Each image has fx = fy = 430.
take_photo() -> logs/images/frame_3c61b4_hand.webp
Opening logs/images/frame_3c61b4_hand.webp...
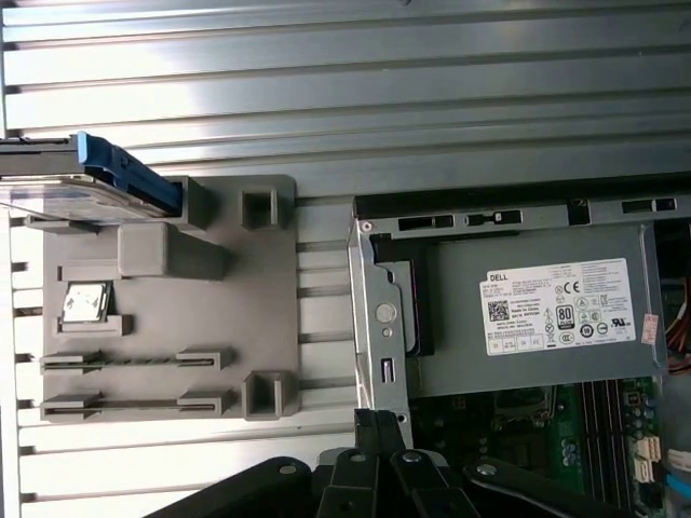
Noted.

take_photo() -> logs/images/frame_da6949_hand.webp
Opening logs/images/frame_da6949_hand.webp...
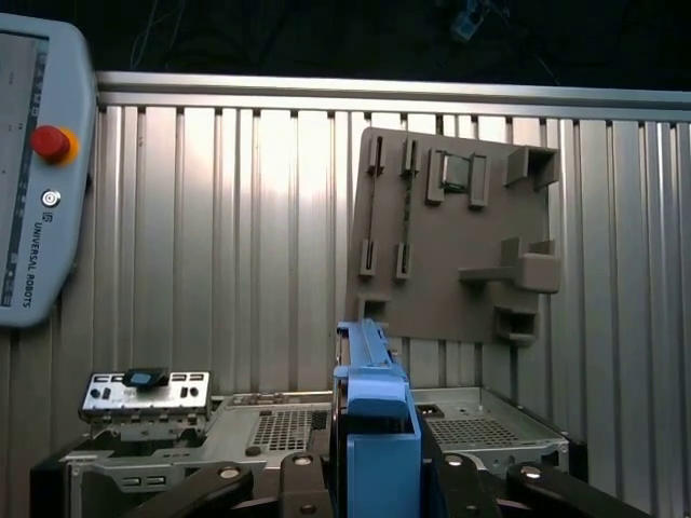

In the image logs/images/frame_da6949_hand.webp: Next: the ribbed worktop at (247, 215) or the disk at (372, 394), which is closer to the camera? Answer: The disk.
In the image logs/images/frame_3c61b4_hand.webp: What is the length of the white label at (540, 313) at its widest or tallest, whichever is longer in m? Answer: 0.077 m.
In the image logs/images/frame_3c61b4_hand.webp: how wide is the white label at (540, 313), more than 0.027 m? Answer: Yes.
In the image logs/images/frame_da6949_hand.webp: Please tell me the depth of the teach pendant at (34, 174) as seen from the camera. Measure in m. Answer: 0.400 m.
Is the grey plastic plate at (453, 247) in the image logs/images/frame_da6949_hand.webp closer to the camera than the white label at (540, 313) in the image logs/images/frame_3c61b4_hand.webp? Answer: No.
